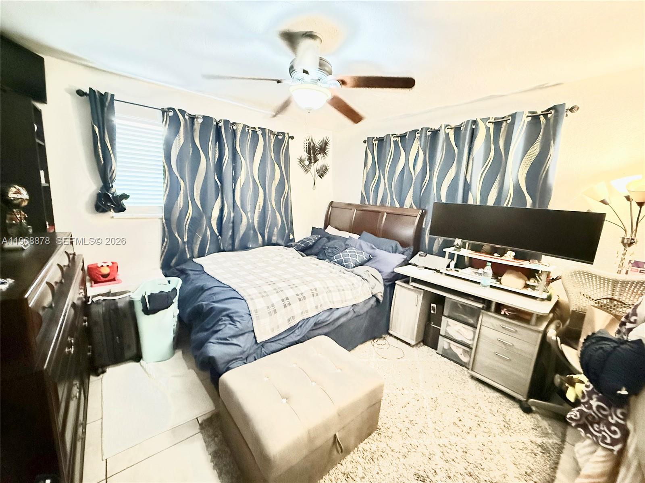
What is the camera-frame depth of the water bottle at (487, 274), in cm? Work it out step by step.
Edges: (489, 262), (484, 287)
Real size across the line of sight ≈ 22.8 cm
Apparent size = sqrt((489 - 484)^2 + (287 - 262)^2) = 25 px
Focal length ≈ 260 px
Distance from the camera = focal length * real size / apparent size = 260 * 22.8 / 25 = 237.1 cm
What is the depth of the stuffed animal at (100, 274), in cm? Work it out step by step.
Edges: (87, 272), (118, 272)
Real size across the line of sight ≈ 27.6 cm
Apparent size = 118 - 87 = 31 px
Distance from the camera = focal length * real size / apparent size = 260 * 27.6 / 31 = 231.5 cm
